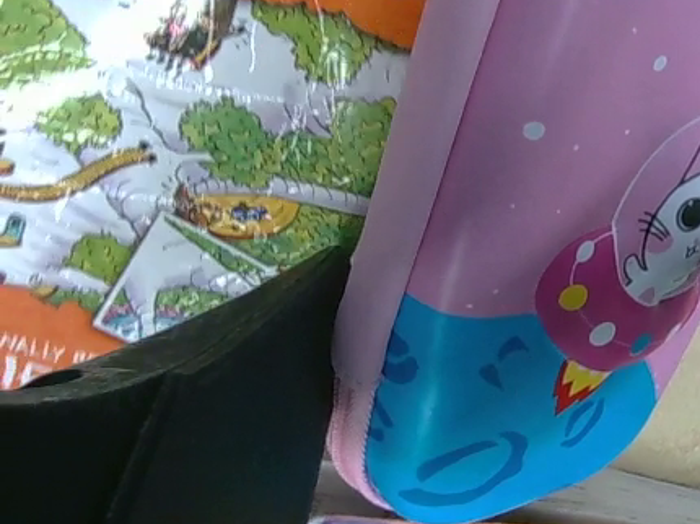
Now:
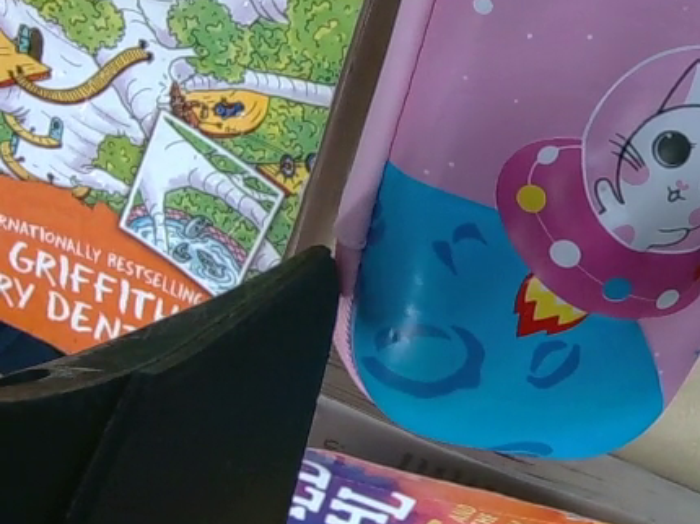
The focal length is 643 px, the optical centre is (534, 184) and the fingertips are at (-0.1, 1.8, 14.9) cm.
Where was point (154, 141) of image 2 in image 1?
[148, 241]
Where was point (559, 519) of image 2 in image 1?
out of view
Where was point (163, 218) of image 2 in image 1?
[153, 316]
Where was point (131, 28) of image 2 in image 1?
[129, 129]
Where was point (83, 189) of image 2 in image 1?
[48, 288]
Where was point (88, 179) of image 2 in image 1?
[56, 278]
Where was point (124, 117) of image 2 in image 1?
[111, 217]
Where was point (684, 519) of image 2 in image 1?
[655, 510]
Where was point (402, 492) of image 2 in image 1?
out of view
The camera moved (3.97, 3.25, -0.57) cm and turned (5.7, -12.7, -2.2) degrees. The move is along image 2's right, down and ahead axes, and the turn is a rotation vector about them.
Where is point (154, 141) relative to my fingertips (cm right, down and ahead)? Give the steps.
Match in image 1: (148, 241)
Lens distortion: small
Without the rotation = (148, 241) rotated by (-5.7, 12.7, 2.2) degrees = (316, 287)
Disparity in x = 316 − 154 = 162 px
Pixels from centre = 316 − 534 = -218 px
Depth = (focal length × move right − pixels from centre × move ahead) ÷ disparity = (643 × 3.97 − (-218) × (-0.57)) ÷ 162 = (2552.71 − 124.26) ÷ 162 = 2428.45 ÷ 162 = 15.0 cm
Right of the camera = (x − centre x) × depth ÷ focal length = (154 − 534) × 15.0 ÷ 643 = -8.9 cm
Down from the camera = (y − centre y) × depth ÷ focal length = (141 − 184) × 15.0 ÷ 643 = -1.0 cm
Offset = (right, down, depth) − fingertips = (-8.9, -1.0, 15.0) − (-0.1, 1.8, 14.9) = (-8.8, -2.8, 0.1) cm
Between the fingers? no
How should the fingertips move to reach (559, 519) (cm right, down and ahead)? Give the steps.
Match in image 1: out of view, so can't triangulate
Estimated depth ≈ 19.2 cm
Right of the camera = (x − centre x) × depth ÷ focal length = (559 − 534) × 19.2 ÷ 643 = 0.7 cm
Down from the camera = (y − centre y) × depth ÷ focal length = (519 − 184) × 19.2 ÷ 643 = 10.0 cm
Offset = (right, down, depth) − fingertips = (0.7, 10.0, 19.2) − (-0.1, 1.8, 14.9) = (0.8, 8.2, 4.3) cm
Between the fingers? no
